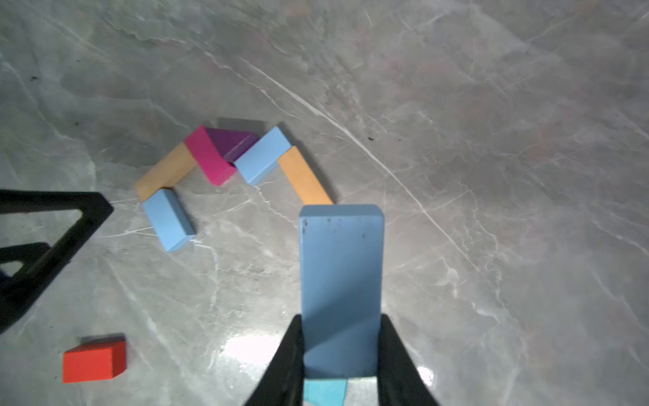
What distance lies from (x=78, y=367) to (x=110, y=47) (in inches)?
14.58

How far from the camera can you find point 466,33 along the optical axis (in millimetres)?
245

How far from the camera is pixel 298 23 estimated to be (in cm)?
27.3

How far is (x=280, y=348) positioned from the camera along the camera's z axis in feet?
0.250

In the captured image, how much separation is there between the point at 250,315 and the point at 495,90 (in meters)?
0.338

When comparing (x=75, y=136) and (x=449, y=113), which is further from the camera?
(x=75, y=136)

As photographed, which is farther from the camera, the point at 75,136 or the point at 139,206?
the point at 75,136

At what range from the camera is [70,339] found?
10.76 inches

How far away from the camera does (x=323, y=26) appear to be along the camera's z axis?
268 mm

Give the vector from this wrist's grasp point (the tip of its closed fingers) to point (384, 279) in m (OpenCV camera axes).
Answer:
(0.056, 0.024, 0.135)

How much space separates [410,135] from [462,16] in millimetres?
136

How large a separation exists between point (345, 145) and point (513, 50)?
0.196 metres

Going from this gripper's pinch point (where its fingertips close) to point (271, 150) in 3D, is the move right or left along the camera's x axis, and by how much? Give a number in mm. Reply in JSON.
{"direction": "left", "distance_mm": 61}

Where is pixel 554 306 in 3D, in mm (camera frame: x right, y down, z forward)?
(207, 91, 208)

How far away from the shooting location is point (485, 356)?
0.211m

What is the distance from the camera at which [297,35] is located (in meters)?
0.271

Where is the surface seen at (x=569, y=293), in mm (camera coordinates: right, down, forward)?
(220, 80, 207)

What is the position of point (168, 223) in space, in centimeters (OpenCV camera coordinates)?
(-17.8, 2.5, 25.3)

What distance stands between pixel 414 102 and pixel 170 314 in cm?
34.9

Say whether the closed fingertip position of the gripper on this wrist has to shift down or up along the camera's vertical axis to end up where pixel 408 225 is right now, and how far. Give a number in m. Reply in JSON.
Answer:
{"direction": "up", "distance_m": 0.027}

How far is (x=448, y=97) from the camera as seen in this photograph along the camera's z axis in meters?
0.240

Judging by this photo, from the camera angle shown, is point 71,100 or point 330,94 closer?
point 330,94

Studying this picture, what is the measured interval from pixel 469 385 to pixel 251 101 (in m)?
0.354

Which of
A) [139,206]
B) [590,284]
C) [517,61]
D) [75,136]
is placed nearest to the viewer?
[590,284]

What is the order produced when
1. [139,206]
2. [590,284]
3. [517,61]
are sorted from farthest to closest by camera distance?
[139,206] → [517,61] → [590,284]

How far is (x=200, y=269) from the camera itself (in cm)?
25.9

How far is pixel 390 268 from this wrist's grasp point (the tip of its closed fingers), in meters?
0.150
